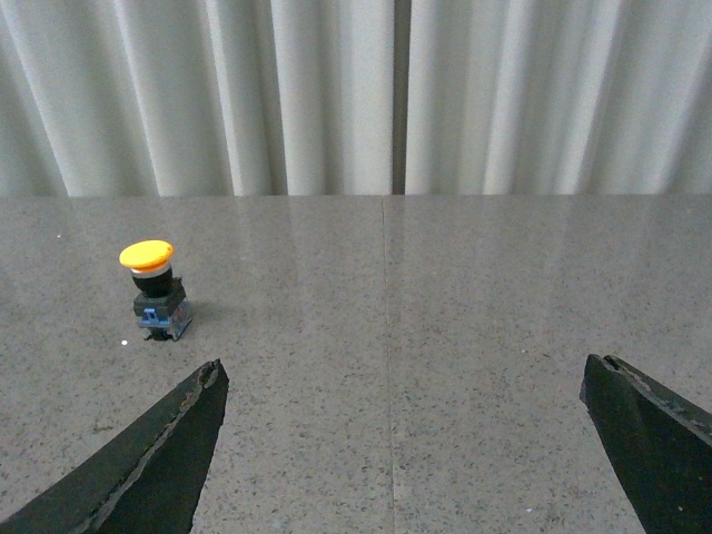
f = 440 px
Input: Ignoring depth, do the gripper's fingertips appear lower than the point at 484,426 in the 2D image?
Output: no
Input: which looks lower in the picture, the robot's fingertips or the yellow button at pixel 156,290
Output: the robot's fingertips
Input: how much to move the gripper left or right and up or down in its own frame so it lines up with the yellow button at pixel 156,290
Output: 6.5 in left / 4.5 in down
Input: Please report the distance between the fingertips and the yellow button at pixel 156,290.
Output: 11.5 in
